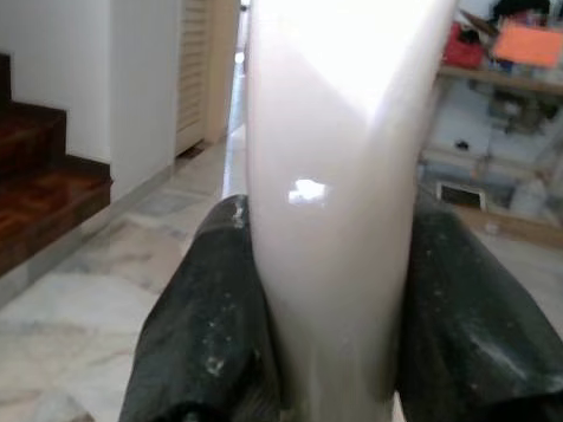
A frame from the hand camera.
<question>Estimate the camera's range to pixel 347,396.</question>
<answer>6.7 cm</answer>
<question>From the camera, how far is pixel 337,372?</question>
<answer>6.5 cm</answer>
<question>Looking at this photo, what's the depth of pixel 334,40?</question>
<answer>5.8 cm</answer>
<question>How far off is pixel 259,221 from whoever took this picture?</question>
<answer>6.1 cm</answer>
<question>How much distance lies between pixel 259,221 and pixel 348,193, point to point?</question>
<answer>1.2 cm</answer>
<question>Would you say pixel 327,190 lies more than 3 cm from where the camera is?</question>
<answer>Yes</answer>
